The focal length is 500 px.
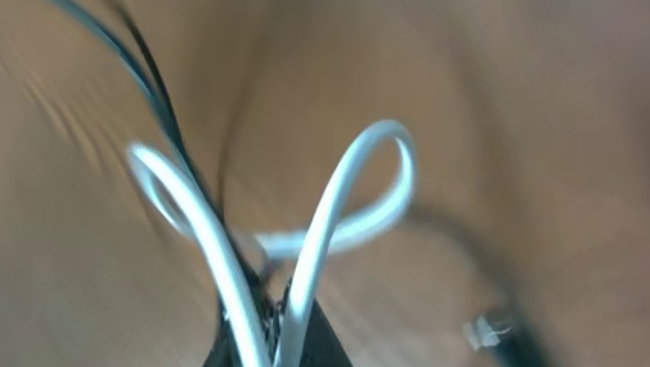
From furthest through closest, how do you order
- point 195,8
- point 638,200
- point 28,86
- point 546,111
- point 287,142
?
point 28,86 > point 195,8 > point 287,142 > point 546,111 > point 638,200

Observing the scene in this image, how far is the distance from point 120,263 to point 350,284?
16.9 cm

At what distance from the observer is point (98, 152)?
1.249 feet

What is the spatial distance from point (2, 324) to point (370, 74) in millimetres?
337

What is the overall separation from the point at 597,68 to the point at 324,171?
0.486ft

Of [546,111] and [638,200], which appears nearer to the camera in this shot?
[638,200]

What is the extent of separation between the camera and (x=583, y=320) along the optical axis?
231mm

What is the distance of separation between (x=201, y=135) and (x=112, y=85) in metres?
0.12

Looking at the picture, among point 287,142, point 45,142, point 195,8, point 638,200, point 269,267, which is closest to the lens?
point 638,200

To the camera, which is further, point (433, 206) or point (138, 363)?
point (138, 363)

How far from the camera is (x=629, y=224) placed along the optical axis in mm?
234

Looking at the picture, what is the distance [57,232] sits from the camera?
37.3 cm

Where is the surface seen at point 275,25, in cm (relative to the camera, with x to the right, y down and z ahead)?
(-3.6, -11.2, 34.7)

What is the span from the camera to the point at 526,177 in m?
0.26

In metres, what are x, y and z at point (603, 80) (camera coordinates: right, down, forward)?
(0.133, -0.050, 0.255)

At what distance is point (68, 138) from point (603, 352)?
0.39 metres

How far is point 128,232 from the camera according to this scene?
344mm

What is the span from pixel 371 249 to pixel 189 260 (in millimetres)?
121

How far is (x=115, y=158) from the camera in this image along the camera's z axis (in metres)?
0.37

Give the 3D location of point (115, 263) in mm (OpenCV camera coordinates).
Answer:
(-148, 57, 340)

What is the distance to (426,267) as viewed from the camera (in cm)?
26.1

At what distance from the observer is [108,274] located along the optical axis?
0.34 meters

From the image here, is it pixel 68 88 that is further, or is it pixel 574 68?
pixel 68 88
